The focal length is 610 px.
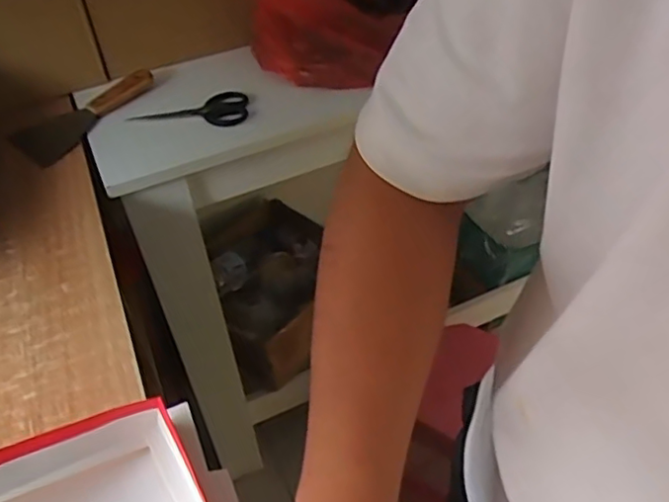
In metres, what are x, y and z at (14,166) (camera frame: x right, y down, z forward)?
(-0.367, -0.097, 0.692)

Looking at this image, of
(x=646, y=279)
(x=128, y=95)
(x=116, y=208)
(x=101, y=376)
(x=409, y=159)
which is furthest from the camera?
(x=128, y=95)

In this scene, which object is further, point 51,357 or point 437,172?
point 51,357

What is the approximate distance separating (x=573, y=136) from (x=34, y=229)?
1.809 ft

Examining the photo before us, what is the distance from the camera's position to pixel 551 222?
289mm

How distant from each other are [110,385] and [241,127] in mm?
379

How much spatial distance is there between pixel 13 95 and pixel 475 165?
65.8 cm

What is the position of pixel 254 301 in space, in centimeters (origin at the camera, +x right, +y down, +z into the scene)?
(-16.3, 10.3, 124.2)

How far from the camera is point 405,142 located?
0.305m

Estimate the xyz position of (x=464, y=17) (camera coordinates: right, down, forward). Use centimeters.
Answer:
(5.6, -10.0, 26.5)

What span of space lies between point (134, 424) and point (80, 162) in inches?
14.34

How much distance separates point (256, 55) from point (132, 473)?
0.614 meters

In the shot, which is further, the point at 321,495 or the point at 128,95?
the point at 128,95

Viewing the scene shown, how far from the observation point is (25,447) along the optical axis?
38.8cm

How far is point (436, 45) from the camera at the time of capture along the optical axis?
28.6 cm

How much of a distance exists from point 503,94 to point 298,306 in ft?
3.443

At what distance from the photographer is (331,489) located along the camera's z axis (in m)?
0.319

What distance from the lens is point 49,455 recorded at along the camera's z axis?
39.8 centimetres

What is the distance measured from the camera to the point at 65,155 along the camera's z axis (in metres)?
0.694

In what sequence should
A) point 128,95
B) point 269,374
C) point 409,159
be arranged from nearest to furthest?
point 409,159 < point 128,95 < point 269,374

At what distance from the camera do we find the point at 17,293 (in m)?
0.561

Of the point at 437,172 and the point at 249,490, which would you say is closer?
the point at 437,172

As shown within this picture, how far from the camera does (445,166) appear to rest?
303mm
